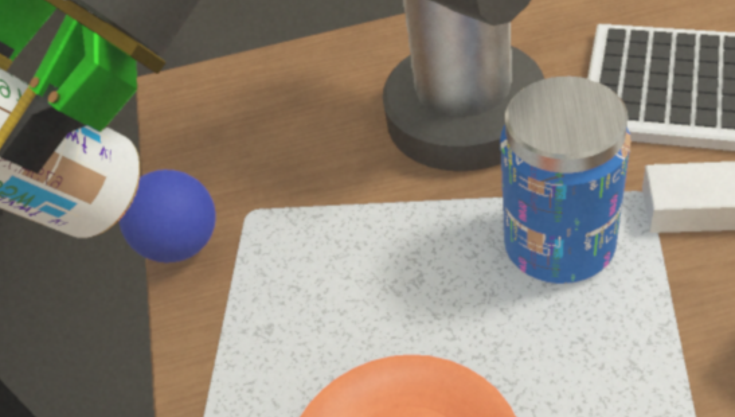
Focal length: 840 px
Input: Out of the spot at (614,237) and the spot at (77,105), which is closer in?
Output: The spot at (77,105) is nearer the lens.
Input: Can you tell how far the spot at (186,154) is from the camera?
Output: Maybe 705 mm.
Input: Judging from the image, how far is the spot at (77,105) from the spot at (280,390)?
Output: Just about 270 mm.
